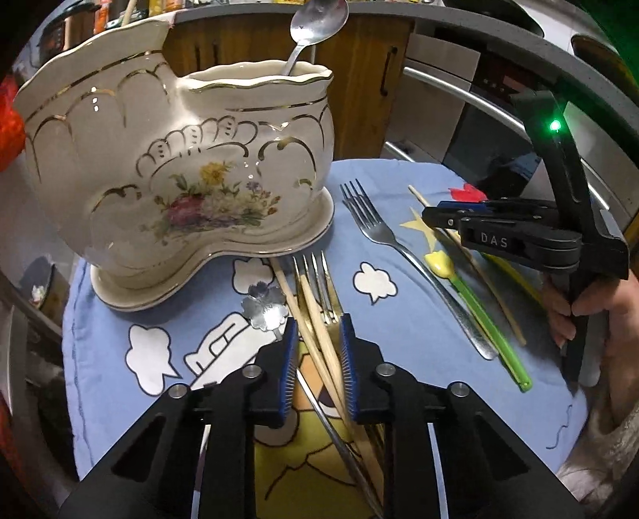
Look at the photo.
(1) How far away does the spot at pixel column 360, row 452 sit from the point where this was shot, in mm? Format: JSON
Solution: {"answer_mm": 98}
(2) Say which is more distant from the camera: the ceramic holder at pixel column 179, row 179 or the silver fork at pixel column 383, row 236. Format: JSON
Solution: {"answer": "silver fork"}
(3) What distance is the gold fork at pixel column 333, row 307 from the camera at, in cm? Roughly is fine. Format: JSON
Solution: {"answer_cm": 15}
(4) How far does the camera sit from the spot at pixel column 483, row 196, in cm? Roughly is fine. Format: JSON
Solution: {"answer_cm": 26}
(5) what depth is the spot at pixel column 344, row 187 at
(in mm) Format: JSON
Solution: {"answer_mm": 221}
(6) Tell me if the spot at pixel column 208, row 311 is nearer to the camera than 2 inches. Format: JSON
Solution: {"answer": false}
